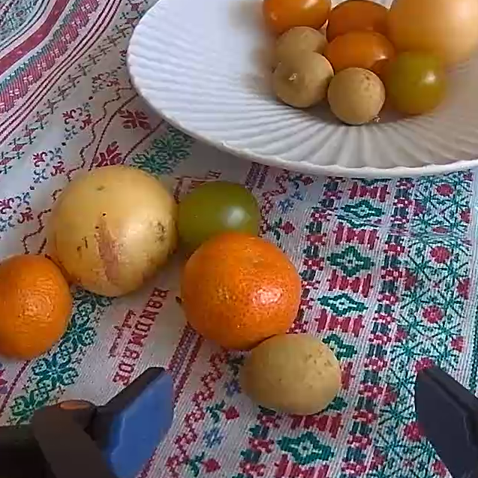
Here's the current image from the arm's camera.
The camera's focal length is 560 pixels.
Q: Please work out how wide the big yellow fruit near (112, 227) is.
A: 4.6 cm.
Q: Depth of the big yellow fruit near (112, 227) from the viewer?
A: 18.0 cm.
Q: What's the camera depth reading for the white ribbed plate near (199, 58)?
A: 25.4 cm.
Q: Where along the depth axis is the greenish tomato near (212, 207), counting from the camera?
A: 19.2 cm.
